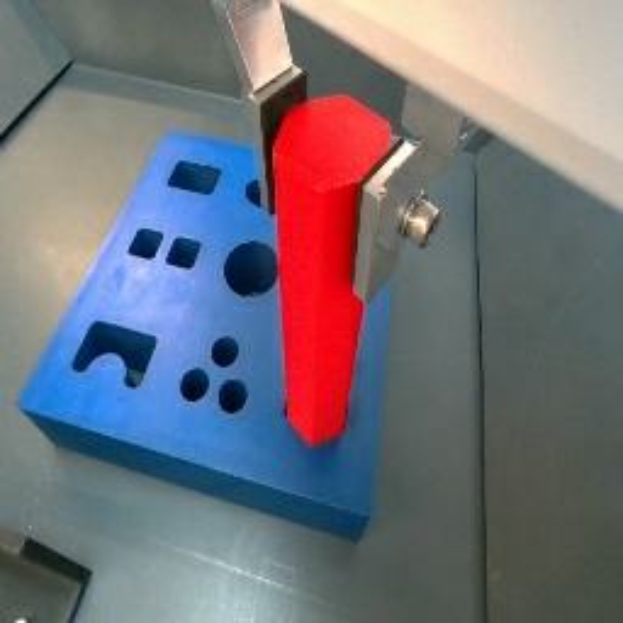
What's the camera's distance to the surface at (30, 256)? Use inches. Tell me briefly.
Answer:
Close to 14.2 in.
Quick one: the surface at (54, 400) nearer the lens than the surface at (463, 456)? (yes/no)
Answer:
Yes.
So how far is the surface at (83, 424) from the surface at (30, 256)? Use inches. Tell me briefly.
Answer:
Close to 7.9 in.
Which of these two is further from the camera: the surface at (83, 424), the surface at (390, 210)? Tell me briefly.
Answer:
Probably the surface at (83, 424).
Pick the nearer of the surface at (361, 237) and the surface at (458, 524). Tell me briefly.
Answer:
The surface at (361, 237) is closer.
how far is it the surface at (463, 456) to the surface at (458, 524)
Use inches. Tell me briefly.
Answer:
My estimate is 1.5 in.
